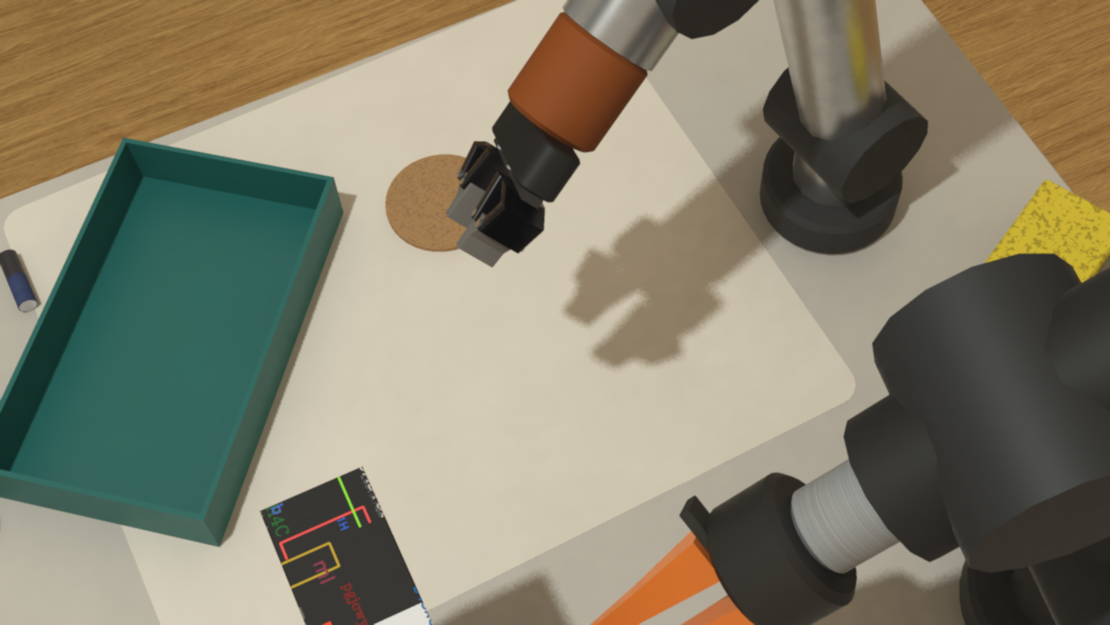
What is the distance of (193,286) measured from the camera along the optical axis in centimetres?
113.8

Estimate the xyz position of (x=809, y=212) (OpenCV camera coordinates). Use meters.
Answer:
(0.185, -0.073, 1.115)

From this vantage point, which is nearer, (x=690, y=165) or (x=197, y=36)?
(x=690, y=165)

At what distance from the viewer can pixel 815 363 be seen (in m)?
1.09

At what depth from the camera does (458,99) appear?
48.02 inches

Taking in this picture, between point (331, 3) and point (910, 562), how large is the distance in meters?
1.72

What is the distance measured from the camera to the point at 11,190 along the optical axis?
2325mm

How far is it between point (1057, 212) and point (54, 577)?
29.48 inches

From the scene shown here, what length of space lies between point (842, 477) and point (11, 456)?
624 millimetres

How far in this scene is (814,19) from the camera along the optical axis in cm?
89.4

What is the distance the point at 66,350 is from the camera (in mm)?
1114

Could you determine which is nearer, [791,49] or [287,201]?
[791,49]

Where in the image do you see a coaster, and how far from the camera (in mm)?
(426, 203), 1167 mm

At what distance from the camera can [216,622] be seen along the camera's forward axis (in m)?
1.01

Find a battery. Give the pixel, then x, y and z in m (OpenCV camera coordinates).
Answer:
(17, 281), at (-0.397, -0.023, 1.132)

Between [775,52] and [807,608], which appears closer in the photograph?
[807,608]

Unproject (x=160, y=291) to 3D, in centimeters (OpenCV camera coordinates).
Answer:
(-29.3, -1.6, 113.6)

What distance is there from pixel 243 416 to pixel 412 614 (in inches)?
14.23

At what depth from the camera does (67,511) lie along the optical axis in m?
1.05
